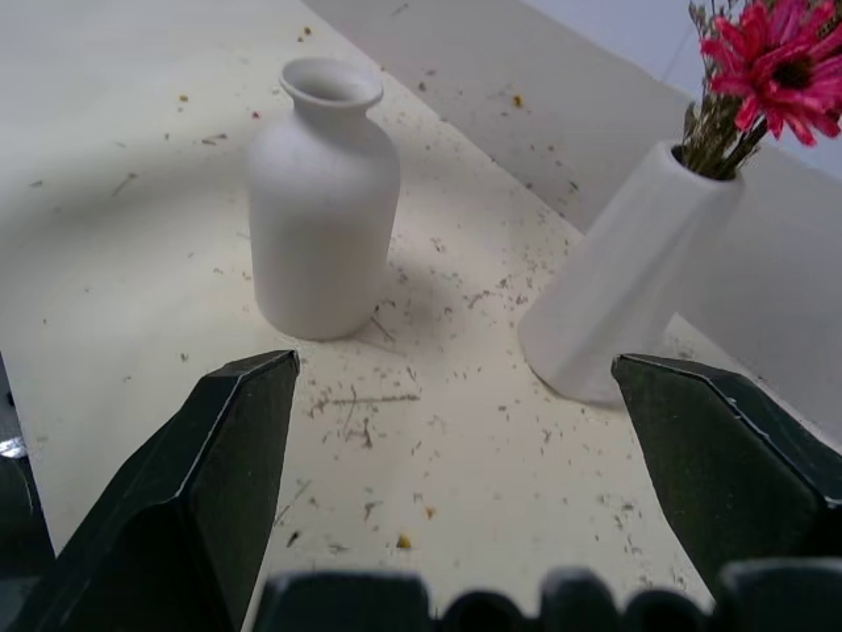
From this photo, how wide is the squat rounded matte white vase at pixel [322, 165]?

I'd put it at 0.071 m.

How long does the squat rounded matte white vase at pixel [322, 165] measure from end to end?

Somewhere around 0.144 m.

